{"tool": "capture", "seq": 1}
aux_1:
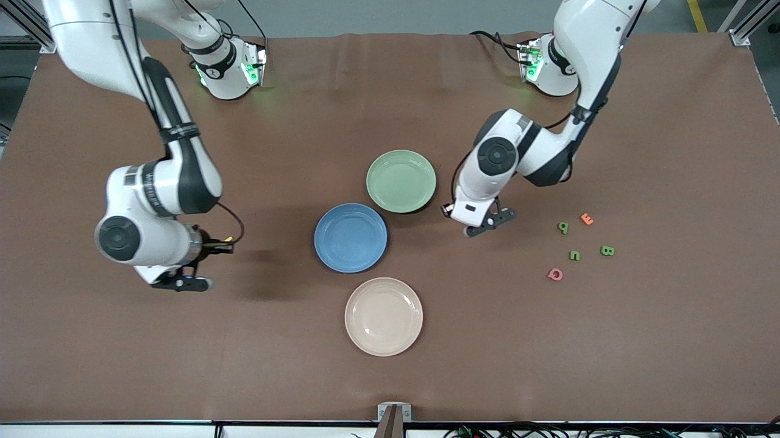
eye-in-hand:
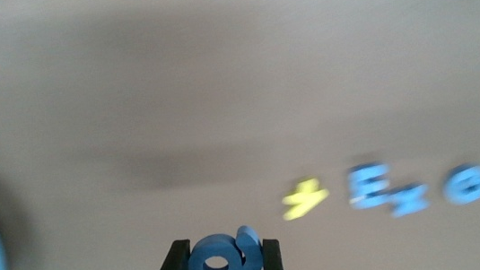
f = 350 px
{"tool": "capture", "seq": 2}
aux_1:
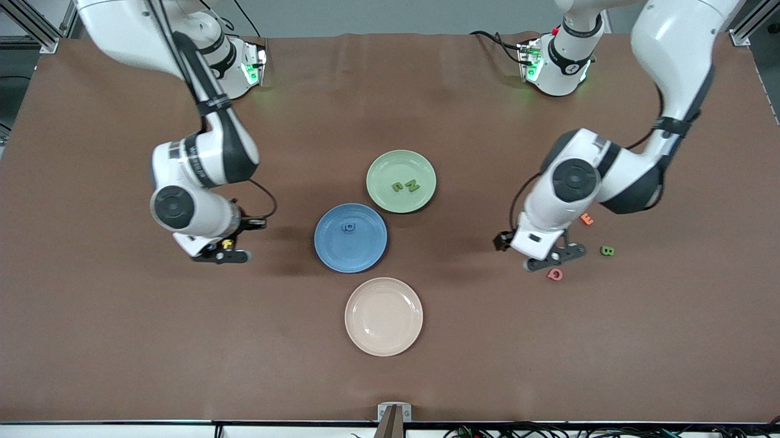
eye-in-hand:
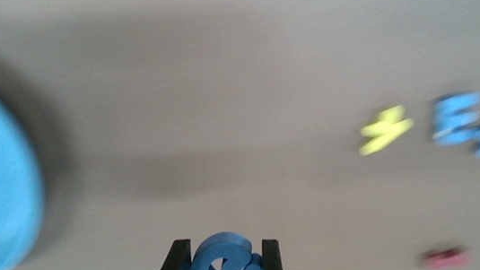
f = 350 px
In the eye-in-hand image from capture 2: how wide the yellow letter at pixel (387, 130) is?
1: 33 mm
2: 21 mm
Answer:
2
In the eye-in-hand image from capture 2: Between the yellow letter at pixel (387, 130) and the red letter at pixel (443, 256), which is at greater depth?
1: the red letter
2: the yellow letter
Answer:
1
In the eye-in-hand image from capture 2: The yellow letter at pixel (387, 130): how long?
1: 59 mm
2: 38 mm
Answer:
2
